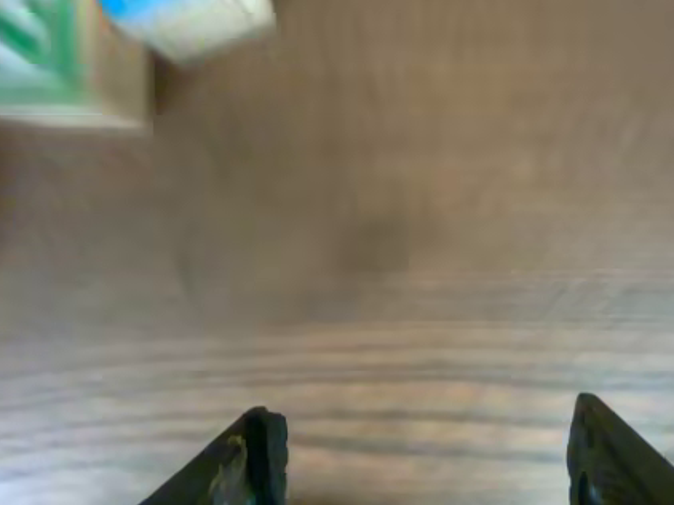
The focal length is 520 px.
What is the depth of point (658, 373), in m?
0.144
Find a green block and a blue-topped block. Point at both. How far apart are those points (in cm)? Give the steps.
Green block: at (8, 50), depth ≈ 10.6 cm
Blue-topped block: at (179, 0), depth ≈ 10.6 cm
Offset in the image plane ≈ 3.7 cm
Depth offset = 10.6 - 10.6 = 0.0 cm
Total distance = √(offset in the image plane² + depth offset²) = √(3.7² + 0.0²) = 3.7 cm
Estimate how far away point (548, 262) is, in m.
0.141
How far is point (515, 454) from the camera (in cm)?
14.5
